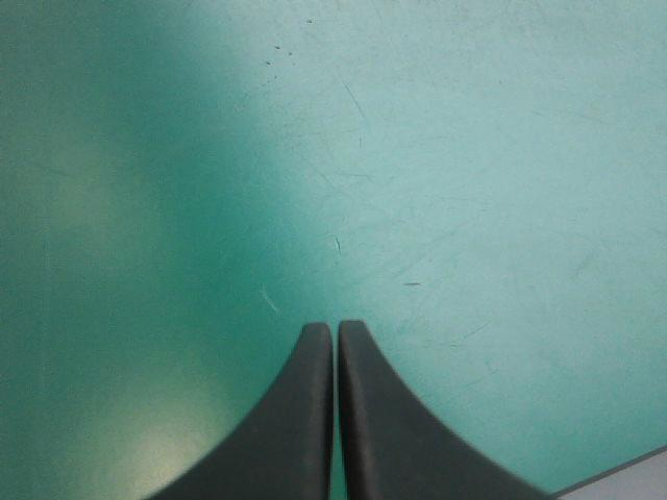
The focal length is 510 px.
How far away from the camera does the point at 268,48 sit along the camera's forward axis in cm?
33.3

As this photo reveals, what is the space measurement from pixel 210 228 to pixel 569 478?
0.771 ft

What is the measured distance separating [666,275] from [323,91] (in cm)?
22.0

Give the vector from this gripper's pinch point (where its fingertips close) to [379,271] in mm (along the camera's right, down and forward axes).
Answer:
(27, -4, 175)

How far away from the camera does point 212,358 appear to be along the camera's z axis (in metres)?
0.292

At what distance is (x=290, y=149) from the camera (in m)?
0.317

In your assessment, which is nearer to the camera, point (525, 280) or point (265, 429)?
point (265, 429)

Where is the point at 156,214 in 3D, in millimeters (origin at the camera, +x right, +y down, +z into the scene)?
(-105, -6, 315)

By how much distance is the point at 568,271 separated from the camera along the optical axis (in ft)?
0.938

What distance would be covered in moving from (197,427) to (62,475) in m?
0.079

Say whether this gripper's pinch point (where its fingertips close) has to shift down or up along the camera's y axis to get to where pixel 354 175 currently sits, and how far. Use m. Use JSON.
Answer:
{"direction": "up", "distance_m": 0.061}

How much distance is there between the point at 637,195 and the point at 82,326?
0.325 m

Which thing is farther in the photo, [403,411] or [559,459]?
[559,459]

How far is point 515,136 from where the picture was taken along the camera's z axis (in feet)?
1.003

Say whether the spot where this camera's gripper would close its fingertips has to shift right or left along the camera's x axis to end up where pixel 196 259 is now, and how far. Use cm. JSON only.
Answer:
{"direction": "left", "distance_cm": 8.0}

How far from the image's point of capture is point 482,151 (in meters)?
0.306

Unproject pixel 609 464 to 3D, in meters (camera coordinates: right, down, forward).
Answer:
(0.141, 0.121, 0.263)

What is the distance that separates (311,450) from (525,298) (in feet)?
0.796

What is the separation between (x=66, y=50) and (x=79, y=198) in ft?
0.342

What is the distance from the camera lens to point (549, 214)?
29.4 centimetres

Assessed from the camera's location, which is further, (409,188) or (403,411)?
(409,188)

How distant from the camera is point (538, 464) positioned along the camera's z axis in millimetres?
265

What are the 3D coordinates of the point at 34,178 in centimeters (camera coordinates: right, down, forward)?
(-18.5, -2.9, 32.7)

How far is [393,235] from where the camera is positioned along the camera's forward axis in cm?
29.9

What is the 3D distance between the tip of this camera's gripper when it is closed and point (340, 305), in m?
0.173
